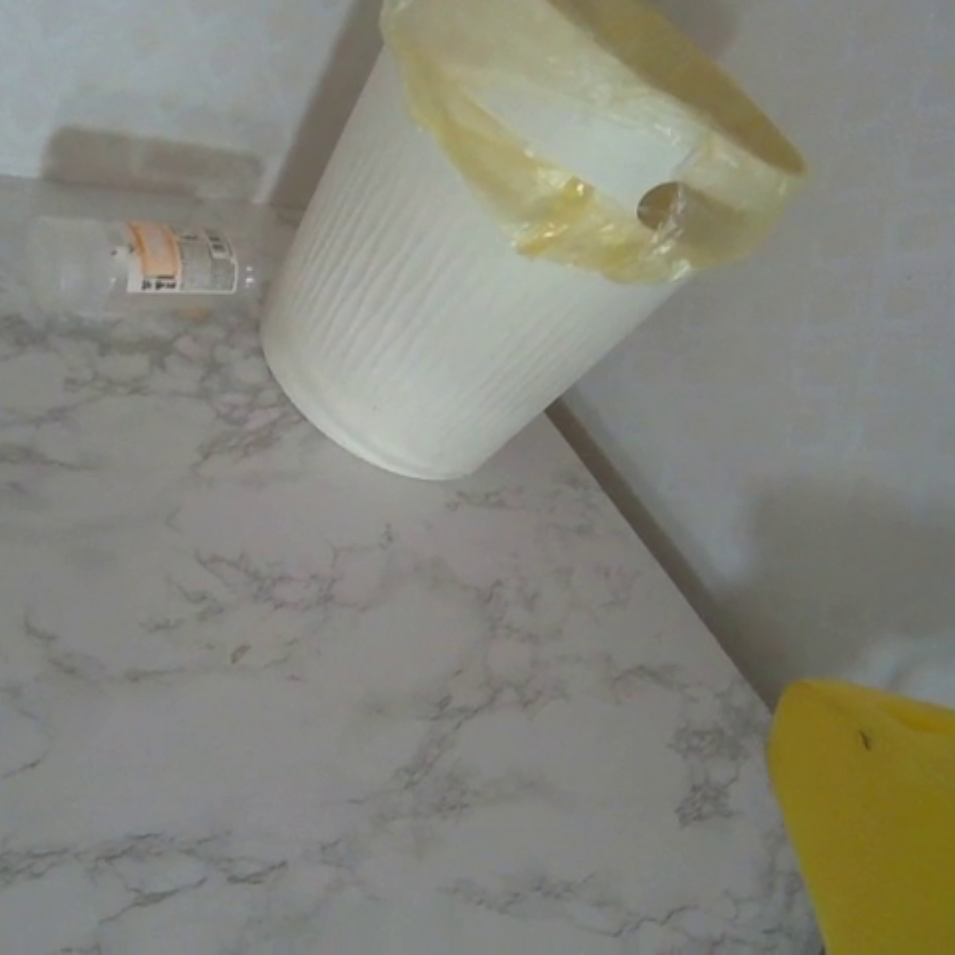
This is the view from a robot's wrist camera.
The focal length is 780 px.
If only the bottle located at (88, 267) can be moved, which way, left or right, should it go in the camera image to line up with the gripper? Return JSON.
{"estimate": "right"}
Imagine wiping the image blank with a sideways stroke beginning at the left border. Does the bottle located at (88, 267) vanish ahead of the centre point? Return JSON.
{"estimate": "yes"}
